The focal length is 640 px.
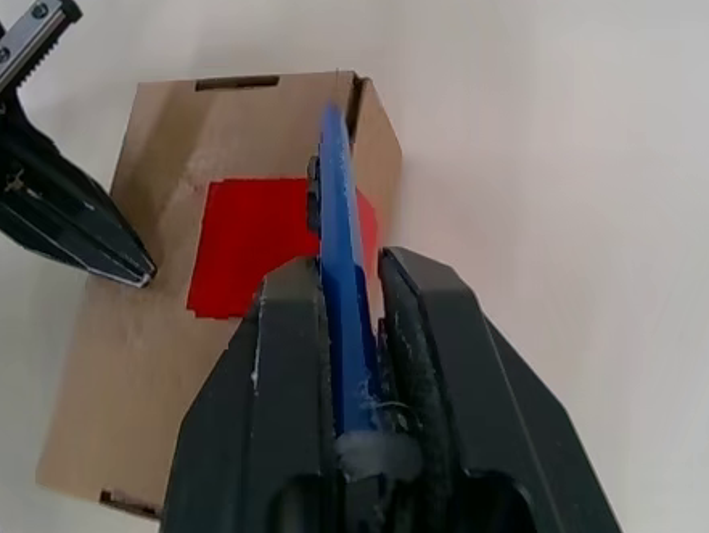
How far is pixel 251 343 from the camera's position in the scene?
0.072 metres

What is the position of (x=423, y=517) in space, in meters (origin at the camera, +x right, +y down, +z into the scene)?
(0.007, 0.025, 0.066)

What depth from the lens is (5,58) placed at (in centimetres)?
20.0

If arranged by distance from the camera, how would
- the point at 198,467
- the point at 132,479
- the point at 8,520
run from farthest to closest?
the point at 8,520 → the point at 132,479 → the point at 198,467

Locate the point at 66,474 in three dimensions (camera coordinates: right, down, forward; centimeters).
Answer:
(-9.0, 6.4, 19.7)

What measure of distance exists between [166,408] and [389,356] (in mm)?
132

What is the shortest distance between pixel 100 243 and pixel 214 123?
0.057m

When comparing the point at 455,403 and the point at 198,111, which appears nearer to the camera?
the point at 455,403

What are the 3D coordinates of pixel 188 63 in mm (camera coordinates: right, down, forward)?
(-86, -105, 316)

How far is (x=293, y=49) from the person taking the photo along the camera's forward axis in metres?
0.300

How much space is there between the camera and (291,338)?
0.070 metres

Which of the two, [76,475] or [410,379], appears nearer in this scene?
[410,379]

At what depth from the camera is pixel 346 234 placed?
0.094 metres

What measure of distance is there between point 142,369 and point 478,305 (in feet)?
0.491

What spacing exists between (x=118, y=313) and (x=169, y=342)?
23 mm

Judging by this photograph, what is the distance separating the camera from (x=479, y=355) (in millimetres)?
71

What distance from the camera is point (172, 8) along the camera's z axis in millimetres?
328

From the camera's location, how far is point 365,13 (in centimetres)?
29.2

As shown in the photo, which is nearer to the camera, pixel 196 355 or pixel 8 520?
pixel 196 355

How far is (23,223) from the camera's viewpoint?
201 mm

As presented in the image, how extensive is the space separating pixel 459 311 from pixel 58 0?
0.196 m

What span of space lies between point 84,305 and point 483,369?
178 millimetres

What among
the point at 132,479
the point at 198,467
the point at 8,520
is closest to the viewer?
the point at 198,467
